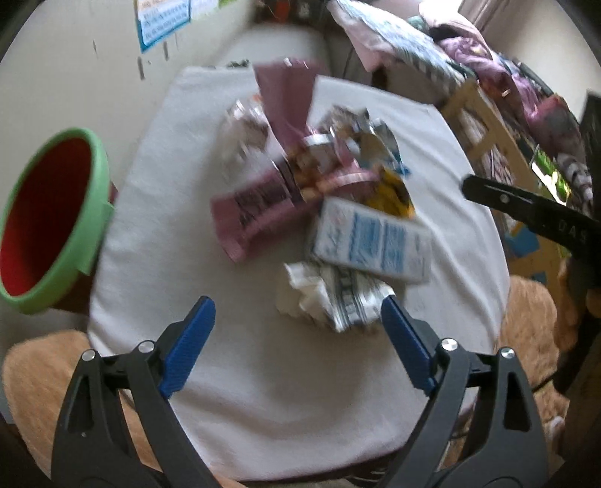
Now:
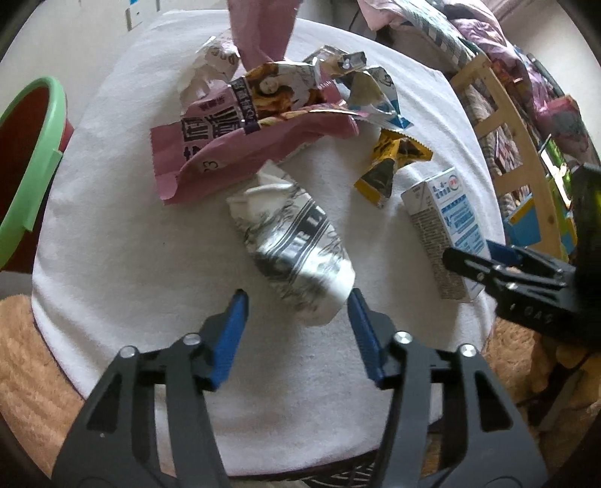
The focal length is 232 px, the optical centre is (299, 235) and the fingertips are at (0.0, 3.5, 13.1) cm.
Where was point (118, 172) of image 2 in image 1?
[175, 227]
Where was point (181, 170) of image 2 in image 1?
[244, 236]
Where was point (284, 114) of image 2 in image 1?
[317, 184]
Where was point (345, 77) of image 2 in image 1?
[355, 136]
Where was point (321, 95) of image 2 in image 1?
[339, 160]
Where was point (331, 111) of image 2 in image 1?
[351, 180]
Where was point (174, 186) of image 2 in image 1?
[238, 248]
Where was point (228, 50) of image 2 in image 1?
[261, 122]
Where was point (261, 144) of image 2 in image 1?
[304, 210]
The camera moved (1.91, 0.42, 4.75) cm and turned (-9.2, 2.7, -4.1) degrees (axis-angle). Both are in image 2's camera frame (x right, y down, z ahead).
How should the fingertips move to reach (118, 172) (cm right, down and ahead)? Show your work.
Match in image 1: (175, 227)
Lens distortion: too large to triangulate
Estimated depth ≈ 13.1 cm
Right of the camera ≈ -13.8 cm
Down from the camera ≈ -4.8 cm
From the fingertips = (right, down, depth) - fingertips = (-13.8, -4.8, 13.1) - (0.0, 3.5, 13.1) = (-13.8, -8.3, 0.0) cm
Is that point where the fingertips would close? no
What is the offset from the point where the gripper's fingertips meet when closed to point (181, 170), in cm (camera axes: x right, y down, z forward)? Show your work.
Match in image 1: (244, 236)
Lens distortion: too large to triangulate
Estimated depth ≈ 11.2 cm
Right of the camera ≈ -6.5 cm
Down from the camera ≈ -3.6 cm
From the fingertips = (right, down, depth) - fingertips = (-6.5, -3.6, 11.2) - (0.0, 3.5, 13.1) = (-6.5, -7.1, -1.9) cm
Is that point where the fingertips would close? no
